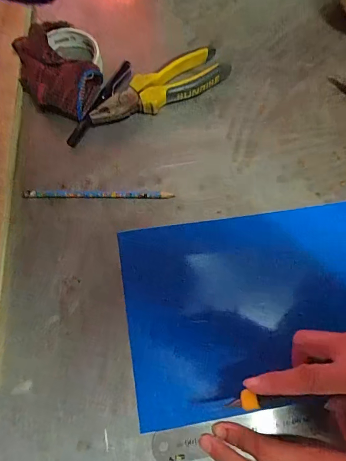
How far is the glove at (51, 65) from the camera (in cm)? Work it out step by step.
Edges: (63, 20), (63, 116)
Real size across the view ≈ 12.0 cm
Size in pixels = 116 - 20 = 96 px
Focal length ≈ 330 px
Depth = focal length · real size / size in pixels = 330 · 12.0 / 96 = 41.2 cm
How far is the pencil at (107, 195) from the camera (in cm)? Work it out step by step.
Edges: (22, 194), (174, 195)
Real size across the view ≈ 17.5 cm
Size in pixels = √((174 - 22)² + (195 - 194)²) = 152 px
Depth = focal length · real size / size in pixels = 330 · 17.5 / 152 = 38.0 cm
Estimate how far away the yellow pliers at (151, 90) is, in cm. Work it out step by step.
Edges: (92, 125), (229, 64)
Real size across the view ≈ 19.0 cm
Size in pixels = √((229 - 92)² + (125 - 64)²) = 150 px
Depth = focal length · real size / size in pixels = 330 · 19.0 / 150 = 41.8 cm
